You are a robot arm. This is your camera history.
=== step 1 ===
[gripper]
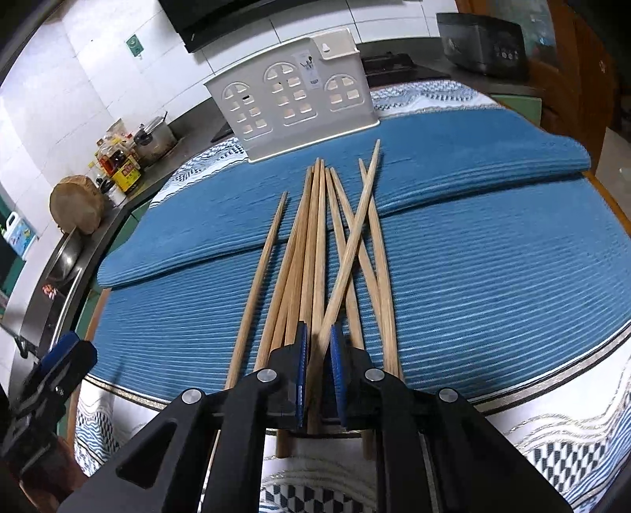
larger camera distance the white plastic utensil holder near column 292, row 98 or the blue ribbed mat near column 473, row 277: white plastic utensil holder
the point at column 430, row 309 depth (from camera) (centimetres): 12.9
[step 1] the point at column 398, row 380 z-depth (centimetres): 7.4
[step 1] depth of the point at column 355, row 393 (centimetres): 7.2
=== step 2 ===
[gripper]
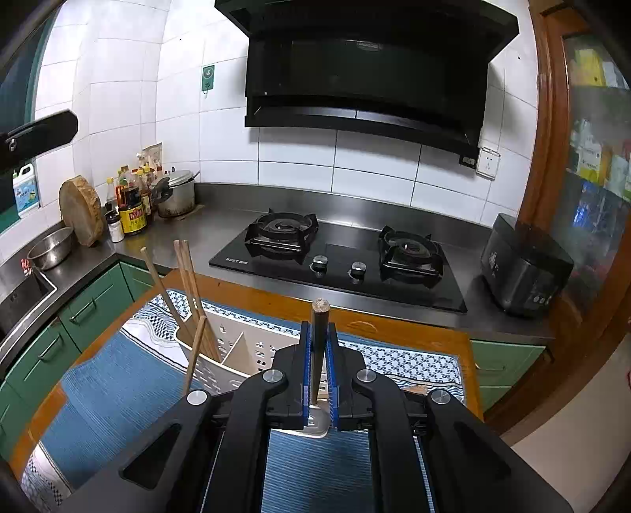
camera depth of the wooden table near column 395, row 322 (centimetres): 50.0
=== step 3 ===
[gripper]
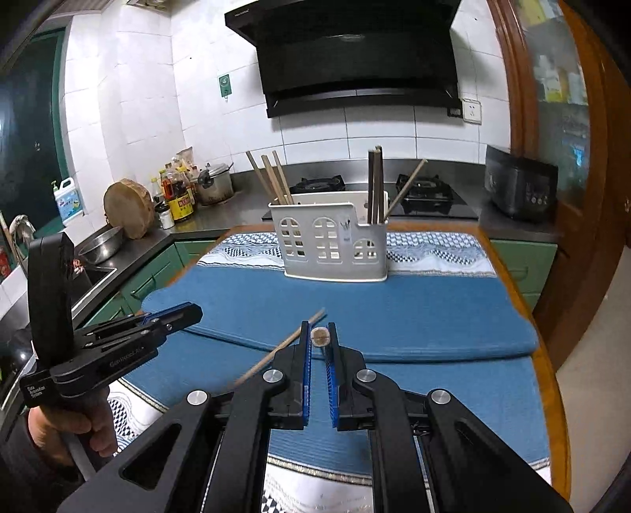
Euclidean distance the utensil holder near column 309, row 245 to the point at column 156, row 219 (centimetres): 101.2
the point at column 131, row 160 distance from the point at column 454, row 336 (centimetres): 141.4
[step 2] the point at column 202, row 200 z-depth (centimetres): 108.8
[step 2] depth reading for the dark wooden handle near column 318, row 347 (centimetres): 11.0
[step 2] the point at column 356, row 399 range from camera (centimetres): 7.2
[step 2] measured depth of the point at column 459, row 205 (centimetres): 84.8
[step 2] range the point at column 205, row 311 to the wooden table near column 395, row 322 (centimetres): 38.5
